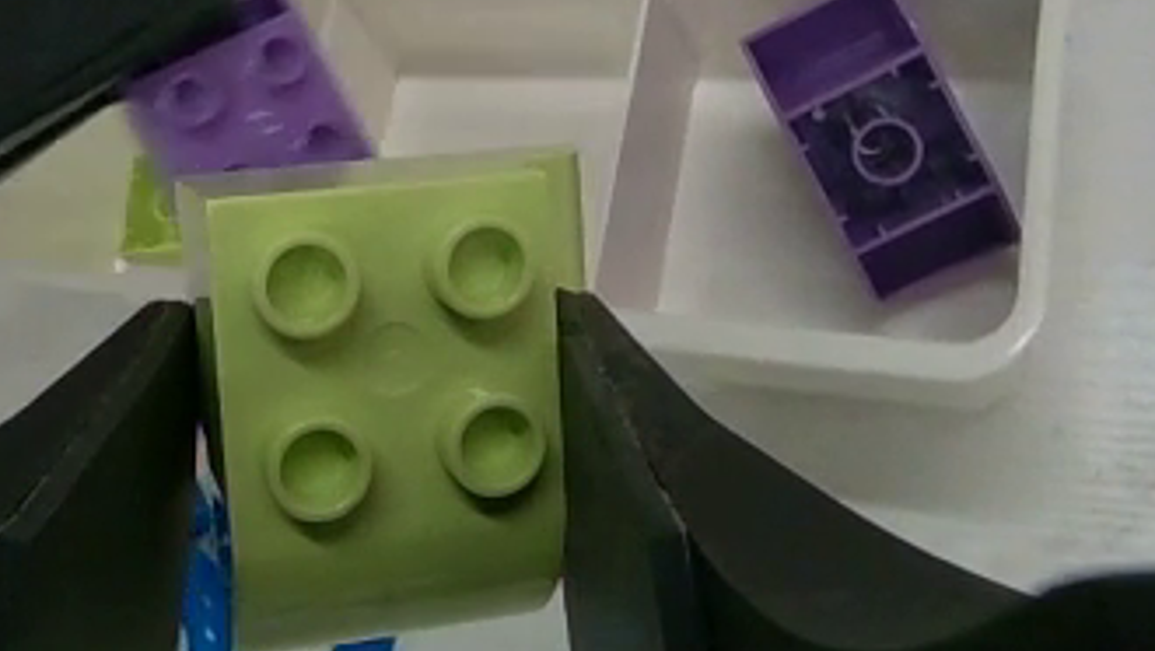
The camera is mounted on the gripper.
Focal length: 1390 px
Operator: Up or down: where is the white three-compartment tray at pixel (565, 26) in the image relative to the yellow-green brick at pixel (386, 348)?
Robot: up
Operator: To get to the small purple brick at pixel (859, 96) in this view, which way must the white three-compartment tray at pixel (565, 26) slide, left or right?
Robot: right
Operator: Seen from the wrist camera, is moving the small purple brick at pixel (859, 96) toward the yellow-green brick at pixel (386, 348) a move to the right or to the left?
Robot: left
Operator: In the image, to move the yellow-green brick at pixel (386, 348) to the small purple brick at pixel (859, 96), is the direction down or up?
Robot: up
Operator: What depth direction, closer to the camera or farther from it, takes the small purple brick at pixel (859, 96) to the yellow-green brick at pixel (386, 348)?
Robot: closer
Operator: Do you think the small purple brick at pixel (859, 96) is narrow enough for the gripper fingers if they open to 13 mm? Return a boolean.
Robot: false
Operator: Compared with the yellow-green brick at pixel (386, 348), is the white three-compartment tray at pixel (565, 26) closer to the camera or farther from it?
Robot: farther
